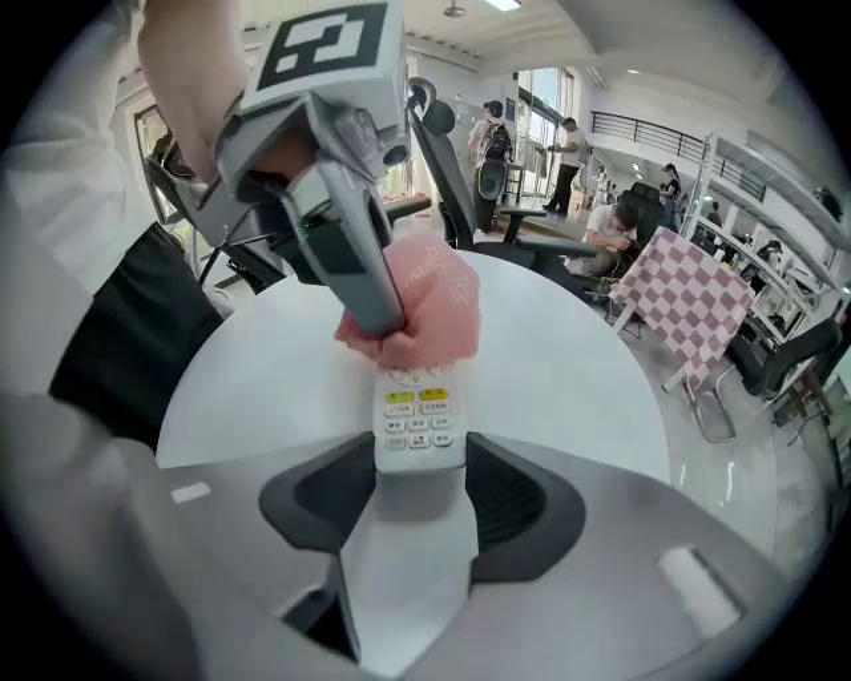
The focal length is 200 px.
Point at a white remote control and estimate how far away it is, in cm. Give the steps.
Pixel: (418, 410)
Endpoints: (373, 422), (464, 418)
Span in pixels = sqrt((464 - 373)**2 + (422 - 418)**2) = 91 px
Real span ~ 4.8 cm
Distance from the camera = focal length * real span / span in pixels = 200 * 4.8 / 91 = 10.5 cm
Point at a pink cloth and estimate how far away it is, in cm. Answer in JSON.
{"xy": [435, 285], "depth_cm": 11.3}
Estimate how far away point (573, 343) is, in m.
0.170
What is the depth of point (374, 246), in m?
0.095
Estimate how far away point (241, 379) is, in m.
0.150
